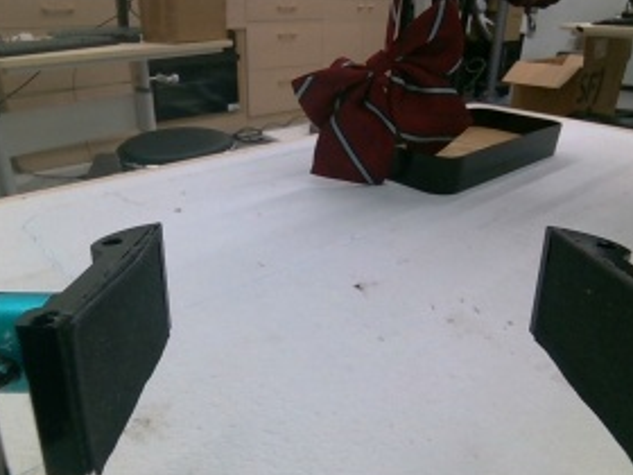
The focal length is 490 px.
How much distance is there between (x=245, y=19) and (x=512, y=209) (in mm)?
2661

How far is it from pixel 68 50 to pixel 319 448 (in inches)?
58.39

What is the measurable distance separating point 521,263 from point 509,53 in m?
3.864

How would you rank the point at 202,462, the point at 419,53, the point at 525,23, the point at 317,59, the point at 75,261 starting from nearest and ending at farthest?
the point at 202,462, the point at 75,261, the point at 419,53, the point at 317,59, the point at 525,23

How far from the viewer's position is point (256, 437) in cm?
16.9

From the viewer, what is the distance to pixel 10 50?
121.3cm

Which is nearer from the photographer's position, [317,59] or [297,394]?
[297,394]

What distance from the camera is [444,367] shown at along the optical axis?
0.204 metres

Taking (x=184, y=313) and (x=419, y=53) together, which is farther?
(x=419, y=53)

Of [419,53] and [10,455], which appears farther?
[419,53]

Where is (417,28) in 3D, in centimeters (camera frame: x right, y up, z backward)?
(7.1, 14.8, -34.7)

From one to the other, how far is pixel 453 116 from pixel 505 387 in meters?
0.250

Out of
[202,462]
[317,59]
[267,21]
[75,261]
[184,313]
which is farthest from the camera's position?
[317,59]

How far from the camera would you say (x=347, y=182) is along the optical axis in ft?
1.304

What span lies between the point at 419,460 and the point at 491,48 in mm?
3710

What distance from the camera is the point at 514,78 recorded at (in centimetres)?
214.1

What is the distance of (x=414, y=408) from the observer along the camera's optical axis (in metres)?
0.183

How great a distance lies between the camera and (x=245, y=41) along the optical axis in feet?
8.986

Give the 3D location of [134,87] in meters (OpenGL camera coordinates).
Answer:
(-0.712, 0.588, -1.889)

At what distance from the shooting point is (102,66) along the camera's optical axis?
7.138 ft

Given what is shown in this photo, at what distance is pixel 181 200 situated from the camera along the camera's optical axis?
36.2cm

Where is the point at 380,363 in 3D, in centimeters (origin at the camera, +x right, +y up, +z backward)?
(2.7, -5.2, -20.6)

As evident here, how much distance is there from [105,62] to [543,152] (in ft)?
4.074
